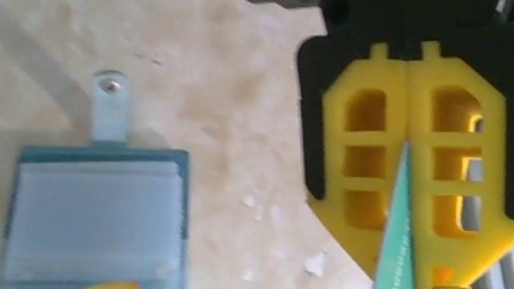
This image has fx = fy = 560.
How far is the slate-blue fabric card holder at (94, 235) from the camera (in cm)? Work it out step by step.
Actual size ≈ 10.3 cm
Edges: (2, 249), (185, 251)
Size in the image = √((185 - 2)² + (251 - 249)²) = 183 px
Depth = focal length × actual size / size in the image = 560 × 10.3 / 183 = 31.5 cm
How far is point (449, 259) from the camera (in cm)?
12.0
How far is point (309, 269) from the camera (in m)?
0.34
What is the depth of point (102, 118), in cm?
35.1
